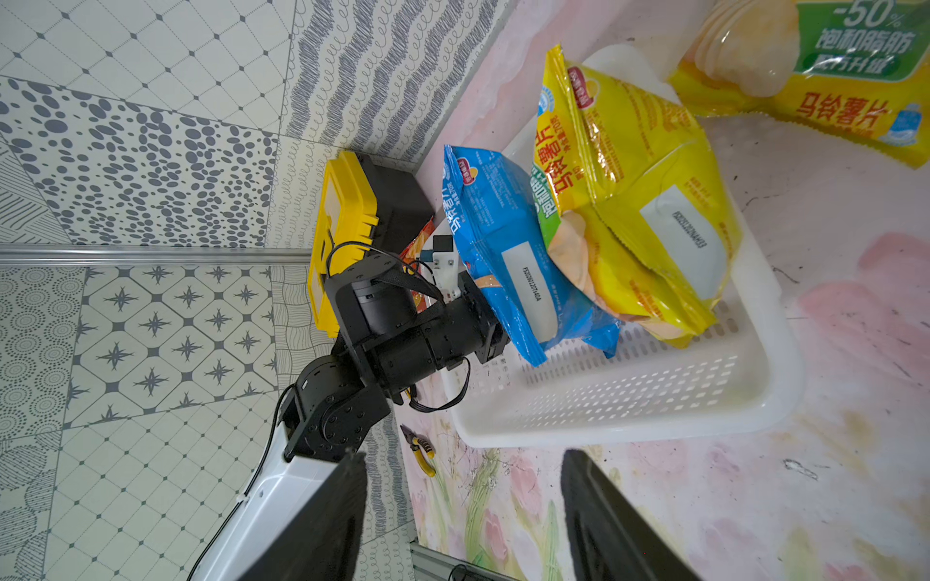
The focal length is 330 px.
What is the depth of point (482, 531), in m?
0.560
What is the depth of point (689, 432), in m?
0.206
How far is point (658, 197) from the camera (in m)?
0.173
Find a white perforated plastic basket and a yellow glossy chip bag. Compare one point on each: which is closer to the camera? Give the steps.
White perforated plastic basket: pixel (724, 386), depth ≈ 22.0 cm
Yellow glossy chip bag: pixel (634, 208), depth ≈ 18.1 cm
Depths: 18.1 < 22.0
Closer to the camera: yellow glossy chip bag
